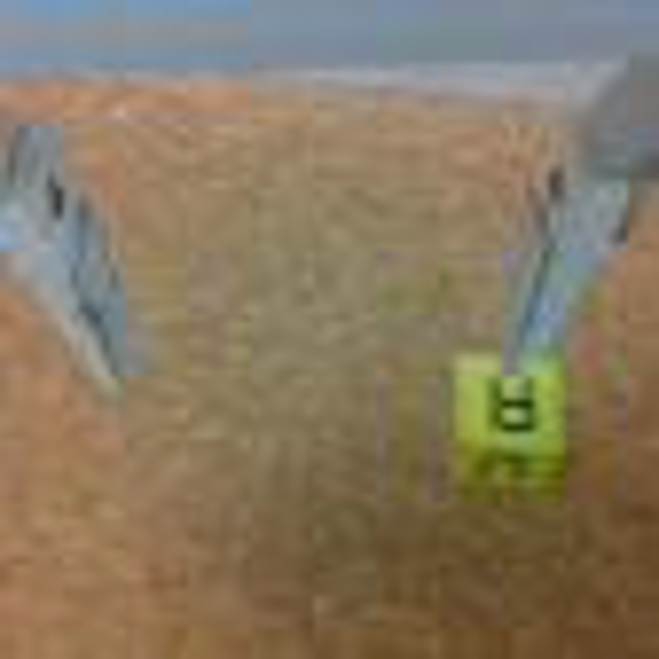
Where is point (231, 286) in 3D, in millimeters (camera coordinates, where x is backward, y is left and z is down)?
(-340, 44, -18)

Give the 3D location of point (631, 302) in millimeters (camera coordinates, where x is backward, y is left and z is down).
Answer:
(-346, -123, -12)

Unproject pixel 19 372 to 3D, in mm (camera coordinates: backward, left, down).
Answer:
(-315, 121, 16)

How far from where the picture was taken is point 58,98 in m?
0.382

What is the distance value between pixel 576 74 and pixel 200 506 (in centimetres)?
27.1

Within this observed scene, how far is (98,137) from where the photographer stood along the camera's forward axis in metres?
0.372

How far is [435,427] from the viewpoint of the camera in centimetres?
31.4

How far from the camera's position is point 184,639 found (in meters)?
0.271

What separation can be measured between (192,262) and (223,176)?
47mm

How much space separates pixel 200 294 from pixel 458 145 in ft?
0.465

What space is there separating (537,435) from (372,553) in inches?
2.79

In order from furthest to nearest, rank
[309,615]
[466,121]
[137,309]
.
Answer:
1. [466,121]
2. [137,309]
3. [309,615]

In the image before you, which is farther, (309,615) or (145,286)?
(145,286)

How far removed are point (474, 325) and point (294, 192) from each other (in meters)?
0.100

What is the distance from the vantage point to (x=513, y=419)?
0.912 ft

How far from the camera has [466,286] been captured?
1.146ft

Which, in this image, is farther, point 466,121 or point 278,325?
point 466,121

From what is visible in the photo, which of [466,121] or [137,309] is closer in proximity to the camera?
[137,309]

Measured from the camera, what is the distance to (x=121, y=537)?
0.940ft

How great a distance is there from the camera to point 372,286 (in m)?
0.348

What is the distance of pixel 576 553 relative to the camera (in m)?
0.292

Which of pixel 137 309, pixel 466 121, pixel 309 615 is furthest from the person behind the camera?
pixel 466 121

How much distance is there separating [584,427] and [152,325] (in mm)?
173
